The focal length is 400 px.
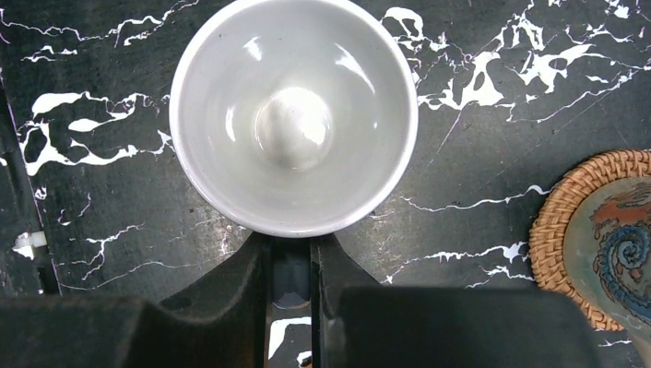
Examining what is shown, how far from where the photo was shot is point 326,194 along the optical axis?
0.13m

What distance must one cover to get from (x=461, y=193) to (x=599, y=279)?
0.237ft

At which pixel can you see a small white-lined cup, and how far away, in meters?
(293,109), 0.142 meters

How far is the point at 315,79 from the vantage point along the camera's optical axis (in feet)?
0.44

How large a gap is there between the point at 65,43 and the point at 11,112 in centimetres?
4.5

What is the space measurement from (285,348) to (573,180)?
0.584 feet

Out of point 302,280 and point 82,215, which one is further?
point 82,215

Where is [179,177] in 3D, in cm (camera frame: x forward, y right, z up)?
(20.5, -7.6, 0.3)

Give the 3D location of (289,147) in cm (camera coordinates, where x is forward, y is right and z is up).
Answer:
(14.5, -1.3, 1.3)

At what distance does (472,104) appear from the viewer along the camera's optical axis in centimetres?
21.0

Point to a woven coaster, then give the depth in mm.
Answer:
(568, 206), 213 mm

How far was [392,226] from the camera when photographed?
0.21 m

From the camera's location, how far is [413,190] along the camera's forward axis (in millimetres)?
213

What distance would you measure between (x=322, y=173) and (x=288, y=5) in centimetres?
5.6

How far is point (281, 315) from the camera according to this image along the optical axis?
217mm

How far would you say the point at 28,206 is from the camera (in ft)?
0.67

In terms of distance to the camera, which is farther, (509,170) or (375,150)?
(509,170)

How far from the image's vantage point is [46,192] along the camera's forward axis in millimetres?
202
